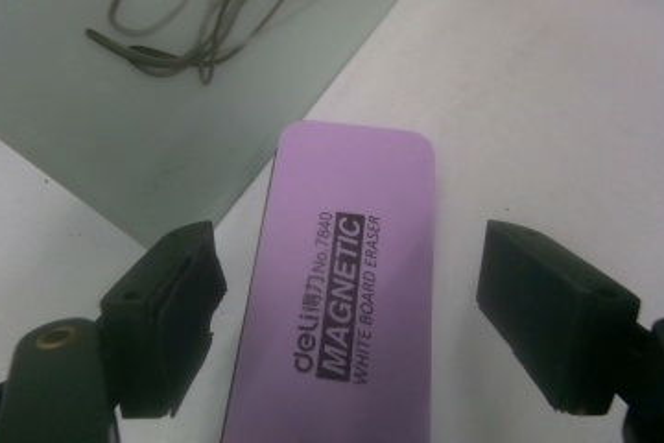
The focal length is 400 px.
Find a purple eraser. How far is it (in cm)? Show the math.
Pixel: (331, 386)
Edge pixels: (254, 281), (431, 286)
Span in pixels = √((431 - 254)² + (286 - 281)²) = 177 px
Real span ≈ 4.9 cm
Distance = focal length × real span / span in pixels = 400 × 4.9 / 177 = 11.1 cm
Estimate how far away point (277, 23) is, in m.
0.14
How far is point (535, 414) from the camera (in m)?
0.12
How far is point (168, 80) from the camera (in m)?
0.11
